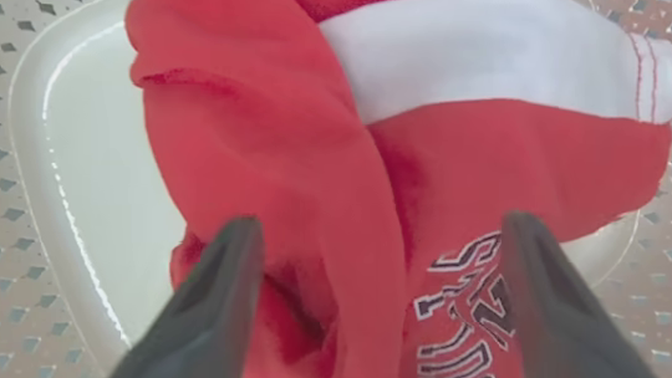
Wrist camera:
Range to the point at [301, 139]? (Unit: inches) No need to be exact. Measured from the camera, the point at [301, 139] is 6 inches away.
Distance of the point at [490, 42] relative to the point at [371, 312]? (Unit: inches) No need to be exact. The estimated distance from the point at [490, 42] to the point at [371, 312] is 3 inches.
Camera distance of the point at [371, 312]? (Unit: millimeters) The distance from the camera to the point at [371, 312] is 143 millimeters.
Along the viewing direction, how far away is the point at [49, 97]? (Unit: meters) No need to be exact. The point at [49, 97] appears at a camera distance of 0.27 meters.
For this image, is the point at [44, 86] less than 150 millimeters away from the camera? No
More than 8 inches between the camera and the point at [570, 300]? No
